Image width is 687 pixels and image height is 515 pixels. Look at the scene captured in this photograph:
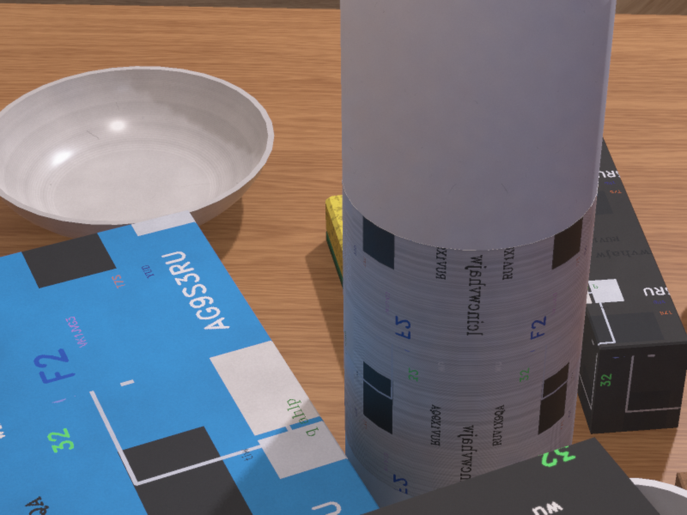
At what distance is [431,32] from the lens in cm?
48.4

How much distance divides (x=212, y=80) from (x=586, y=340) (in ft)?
0.90

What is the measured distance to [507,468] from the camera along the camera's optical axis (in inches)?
16.59

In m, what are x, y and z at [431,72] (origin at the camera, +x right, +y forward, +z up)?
(0.027, 0.492, 0.056)

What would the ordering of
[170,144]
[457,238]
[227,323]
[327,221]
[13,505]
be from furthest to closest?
1. [170,144]
2. [327,221]
3. [227,323]
4. [13,505]
5. [457,238]

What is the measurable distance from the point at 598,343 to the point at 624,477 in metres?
0.24

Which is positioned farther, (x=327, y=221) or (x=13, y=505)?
(x=327, y=221)

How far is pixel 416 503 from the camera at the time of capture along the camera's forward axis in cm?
41.2

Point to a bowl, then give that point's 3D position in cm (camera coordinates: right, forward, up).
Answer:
(130, 148), at (-11.2, 85.8, 5.7)

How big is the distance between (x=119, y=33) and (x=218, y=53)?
6.6 cm

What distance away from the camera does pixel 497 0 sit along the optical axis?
0.48 meters

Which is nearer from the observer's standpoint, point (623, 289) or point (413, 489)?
point (413, 489)

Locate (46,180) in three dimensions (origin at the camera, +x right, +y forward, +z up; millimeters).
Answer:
(-151, 830, 39)

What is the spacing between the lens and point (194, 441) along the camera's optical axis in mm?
588

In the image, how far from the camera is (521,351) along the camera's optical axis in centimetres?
55.7

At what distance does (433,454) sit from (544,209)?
0.356 feet

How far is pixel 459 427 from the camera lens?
1.881 ft

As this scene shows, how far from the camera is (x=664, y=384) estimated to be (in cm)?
67.0
